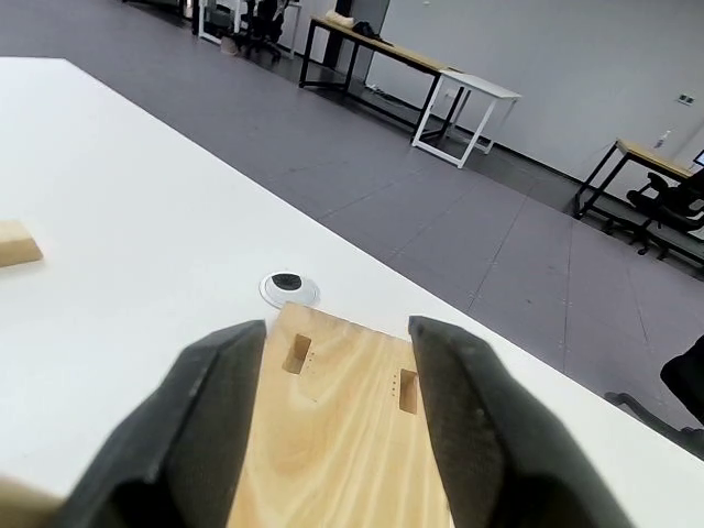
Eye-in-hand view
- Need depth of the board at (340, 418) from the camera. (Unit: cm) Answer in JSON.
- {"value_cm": 18.7}
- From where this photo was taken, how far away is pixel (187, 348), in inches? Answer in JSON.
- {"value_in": 2.9}
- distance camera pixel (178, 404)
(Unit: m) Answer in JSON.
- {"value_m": 0.060}
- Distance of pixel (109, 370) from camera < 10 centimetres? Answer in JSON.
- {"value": false}
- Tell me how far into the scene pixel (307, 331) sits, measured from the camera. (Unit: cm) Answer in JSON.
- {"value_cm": 23.3}
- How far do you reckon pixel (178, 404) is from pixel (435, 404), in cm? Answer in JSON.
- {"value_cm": 5.6}
